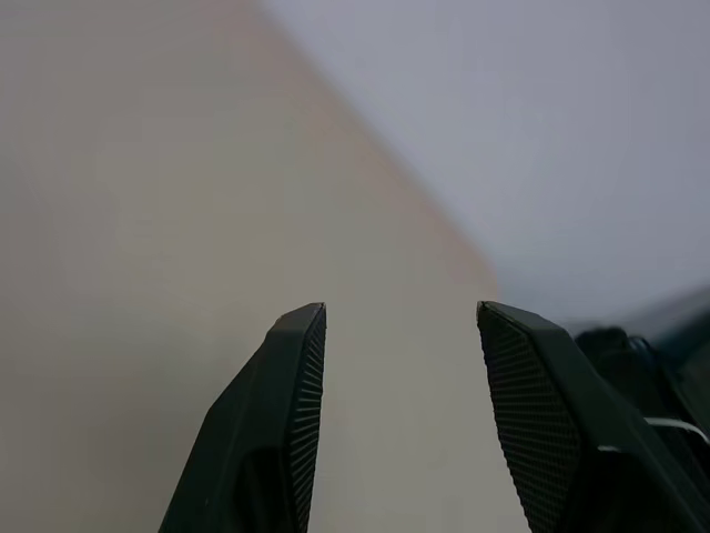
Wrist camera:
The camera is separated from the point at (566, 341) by 0.074 metres.
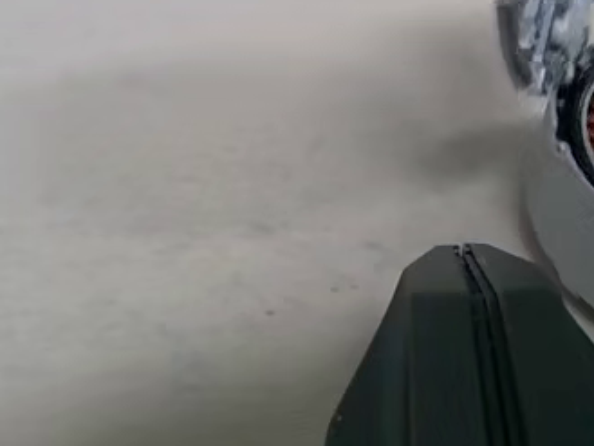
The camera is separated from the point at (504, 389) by 0.063 metres.
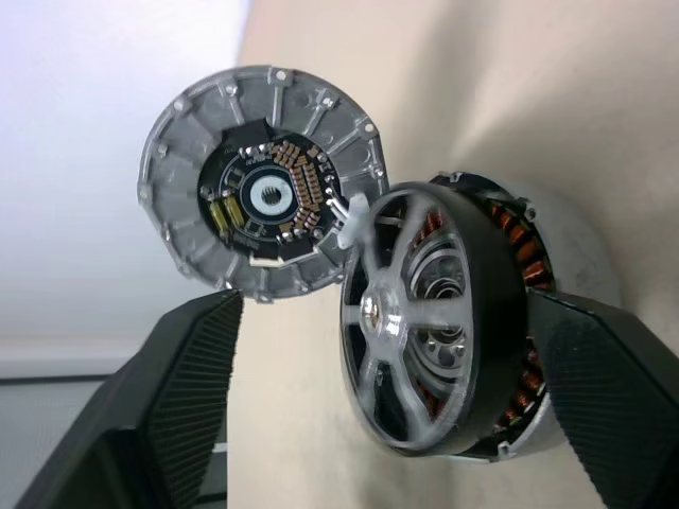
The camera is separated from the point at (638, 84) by 0.111 metres.
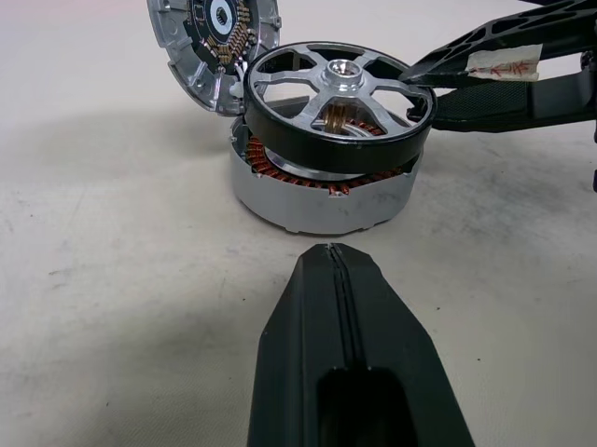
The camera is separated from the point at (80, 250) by 0.150 metres.
